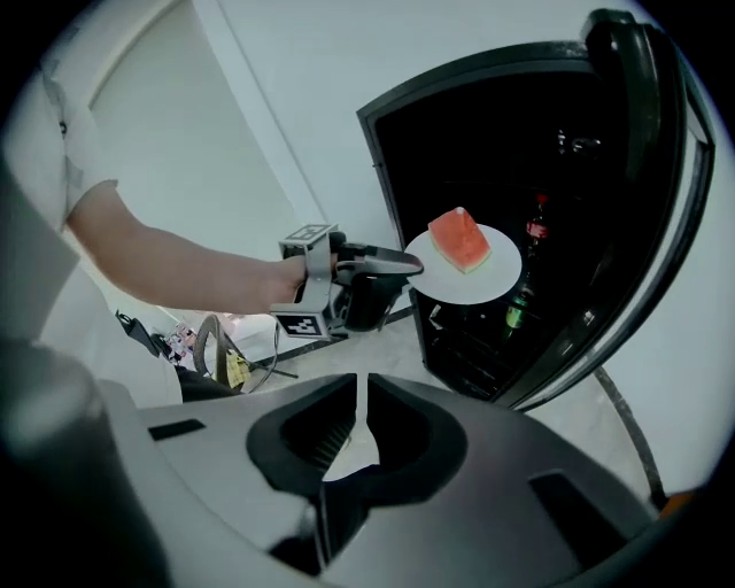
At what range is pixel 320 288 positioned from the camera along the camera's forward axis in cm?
16.8

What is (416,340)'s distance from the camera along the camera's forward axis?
100.6 centimetres

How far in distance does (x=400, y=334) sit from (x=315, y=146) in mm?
1058

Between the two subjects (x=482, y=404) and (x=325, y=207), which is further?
(x=325, y=207)

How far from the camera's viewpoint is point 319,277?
17.6cm

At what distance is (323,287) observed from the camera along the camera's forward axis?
0.554 feet

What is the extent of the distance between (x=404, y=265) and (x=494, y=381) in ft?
2.35

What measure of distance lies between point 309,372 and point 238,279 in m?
1.09

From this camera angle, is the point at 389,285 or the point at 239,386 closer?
the point at 389,285

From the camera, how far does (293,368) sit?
3.744 ft

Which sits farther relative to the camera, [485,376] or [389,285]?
[485,376]

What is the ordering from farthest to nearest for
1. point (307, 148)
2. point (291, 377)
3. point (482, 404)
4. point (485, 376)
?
1. point (291, 377)
2. point (485, 376)
3. point (307, 148)
4. point (482, 404)

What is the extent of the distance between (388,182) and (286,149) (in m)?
0.49

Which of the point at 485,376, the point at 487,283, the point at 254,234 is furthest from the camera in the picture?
the point at 254,234

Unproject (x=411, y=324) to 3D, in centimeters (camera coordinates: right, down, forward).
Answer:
(28.6, 21.1, 109.9)

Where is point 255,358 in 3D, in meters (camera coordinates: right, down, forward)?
(-0.864, 0.516, 1.157)

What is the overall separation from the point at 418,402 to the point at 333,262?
0.554 ft

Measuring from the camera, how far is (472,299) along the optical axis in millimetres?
176

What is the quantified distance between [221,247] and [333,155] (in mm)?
800

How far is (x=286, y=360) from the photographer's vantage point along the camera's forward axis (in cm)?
121.2

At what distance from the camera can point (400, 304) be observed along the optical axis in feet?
3.58

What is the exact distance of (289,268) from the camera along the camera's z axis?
0.605 ft

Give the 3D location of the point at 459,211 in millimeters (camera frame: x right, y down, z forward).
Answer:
(104, -90, 173)
